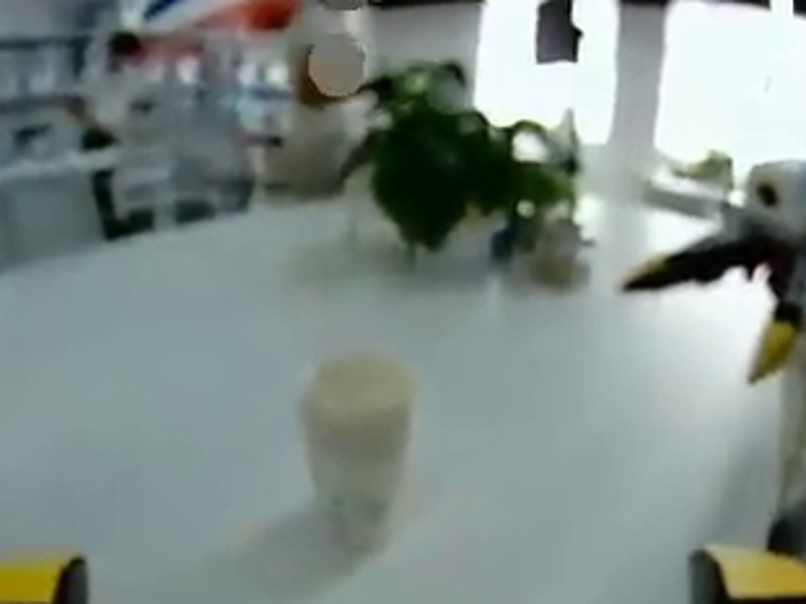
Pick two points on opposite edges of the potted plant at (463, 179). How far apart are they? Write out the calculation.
Real span ≈ 33.5 cm
Opposite edges: (374, 116), (535, 230)
Apparent span = √((535 − 374)² + (230 − 116)²) = 197 px
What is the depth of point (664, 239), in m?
1.347
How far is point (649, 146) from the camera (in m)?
4.562
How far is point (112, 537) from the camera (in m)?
0.340
